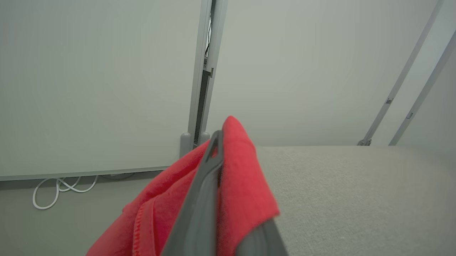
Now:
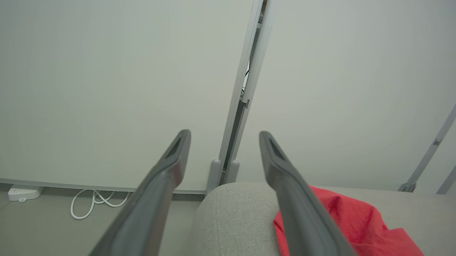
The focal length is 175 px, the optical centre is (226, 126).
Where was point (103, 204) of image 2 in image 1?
[69, 191]
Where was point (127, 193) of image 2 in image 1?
[95, 177]
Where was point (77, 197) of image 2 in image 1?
[38, 187]
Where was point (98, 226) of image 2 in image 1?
[67, 213]
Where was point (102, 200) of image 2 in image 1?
[67, 187]
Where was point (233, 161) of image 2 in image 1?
[204, 133]
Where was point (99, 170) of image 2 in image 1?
[57, 157]
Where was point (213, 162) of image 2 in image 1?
[182, 136]
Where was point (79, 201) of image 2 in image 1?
[42, 192]
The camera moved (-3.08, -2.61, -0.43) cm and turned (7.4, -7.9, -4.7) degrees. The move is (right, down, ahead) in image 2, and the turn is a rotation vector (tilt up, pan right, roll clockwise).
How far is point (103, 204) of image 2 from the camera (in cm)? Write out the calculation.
Match in image 1: (69, 191)
Lens distortion: too large to triangulate
Depth by eye ≈ 67.3 cm
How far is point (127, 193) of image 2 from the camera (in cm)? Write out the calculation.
Match in image 1: (95, 177)
Lens distortion: small
With the camera's turn undone = (95, 177) rotated by (-7.4, 7.9, 4.7) degrees = (121, 187)
Disparity in x = 121 - 127 = -6 px, too small to triangulate
Depth by eye ≈ 74.4 cm
